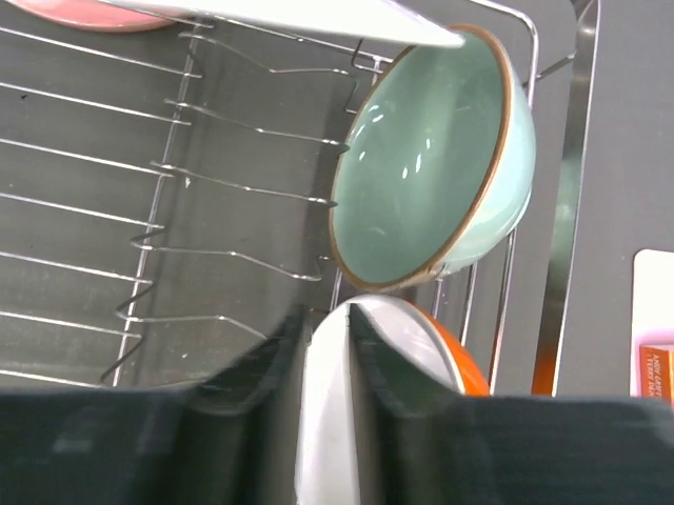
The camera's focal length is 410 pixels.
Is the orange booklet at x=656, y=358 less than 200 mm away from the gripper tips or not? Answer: no
